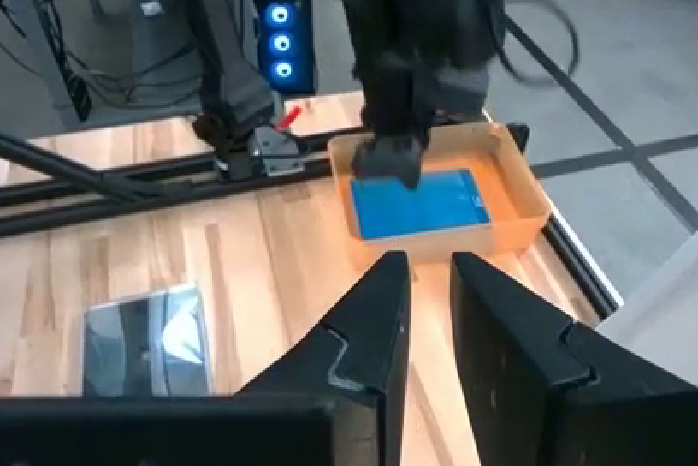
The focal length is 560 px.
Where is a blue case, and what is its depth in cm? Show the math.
Location: (399, 209)
Edge pixels: (356, 211), (479, 193)
Size in pixels = sqrt((479 - 356)^2 + (211 - 193)^2) = 124 px
Physical size ≈ 17.3 cm
Distance from the camera = focal length * physical size / size in pixels = 560 * 17.3 / 124 = 78.1 cm
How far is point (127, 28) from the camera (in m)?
2.36
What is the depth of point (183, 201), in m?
0.73
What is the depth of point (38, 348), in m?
0.58
